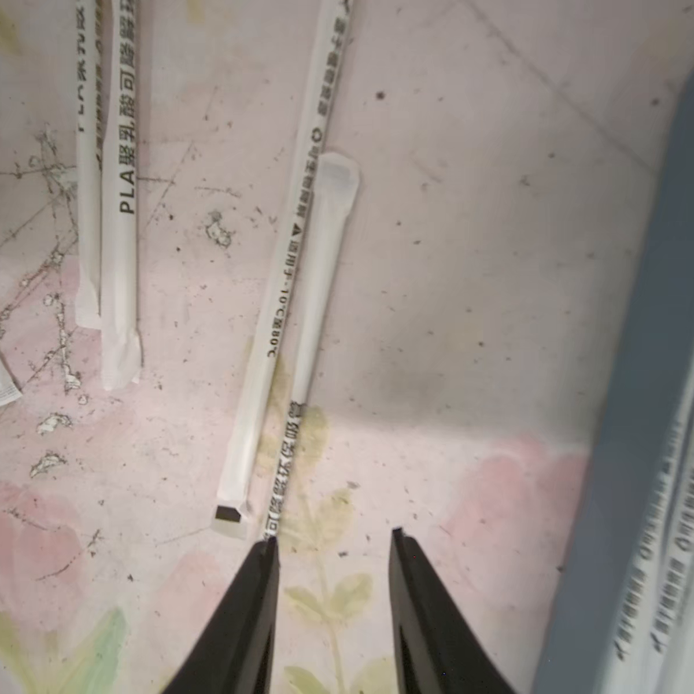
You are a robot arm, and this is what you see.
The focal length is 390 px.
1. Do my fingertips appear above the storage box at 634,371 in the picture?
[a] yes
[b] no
b
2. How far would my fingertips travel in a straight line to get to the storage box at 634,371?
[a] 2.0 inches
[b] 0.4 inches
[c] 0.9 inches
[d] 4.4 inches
d
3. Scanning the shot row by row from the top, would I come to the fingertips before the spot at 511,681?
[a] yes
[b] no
a
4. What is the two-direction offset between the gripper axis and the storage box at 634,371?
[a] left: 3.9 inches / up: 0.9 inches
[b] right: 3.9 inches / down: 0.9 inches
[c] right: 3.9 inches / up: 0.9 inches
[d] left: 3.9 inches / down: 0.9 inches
c
